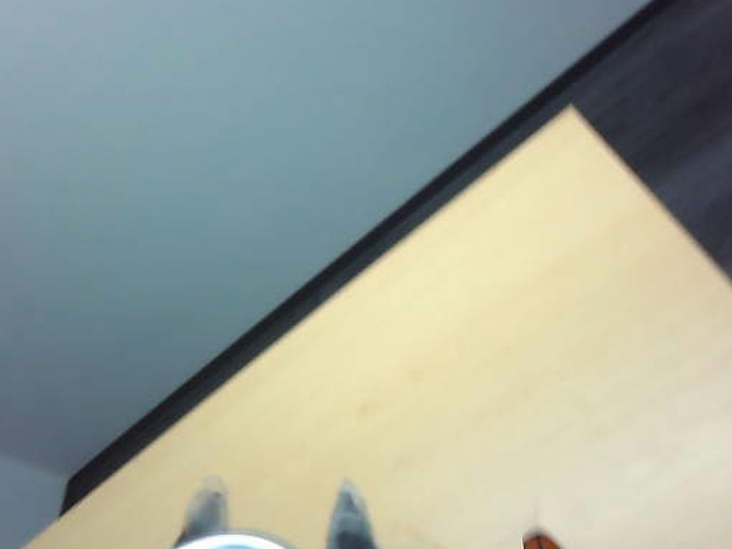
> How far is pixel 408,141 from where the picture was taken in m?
1.95 meters
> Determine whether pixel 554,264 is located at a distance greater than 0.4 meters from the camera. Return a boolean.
true
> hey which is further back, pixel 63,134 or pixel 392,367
pixel 63,134
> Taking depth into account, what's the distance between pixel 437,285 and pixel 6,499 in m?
2.55 meters
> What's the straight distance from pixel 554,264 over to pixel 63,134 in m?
1.54 meters
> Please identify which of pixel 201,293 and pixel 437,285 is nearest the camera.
pixel 437,285
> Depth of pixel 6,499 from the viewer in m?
2.57 meters
